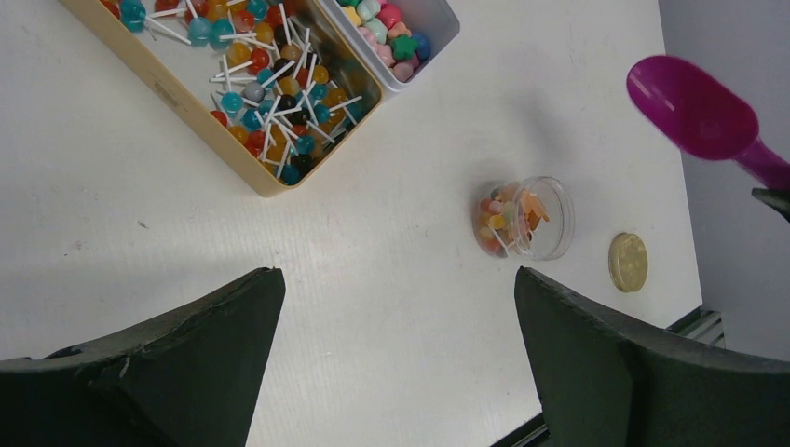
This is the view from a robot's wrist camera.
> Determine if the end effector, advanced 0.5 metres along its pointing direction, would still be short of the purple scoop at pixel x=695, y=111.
no
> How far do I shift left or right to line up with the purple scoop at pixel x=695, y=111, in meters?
right: 0.266 metres
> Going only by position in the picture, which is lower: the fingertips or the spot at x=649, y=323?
the spot at x=649, y=323
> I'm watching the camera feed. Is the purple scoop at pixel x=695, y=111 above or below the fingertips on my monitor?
above
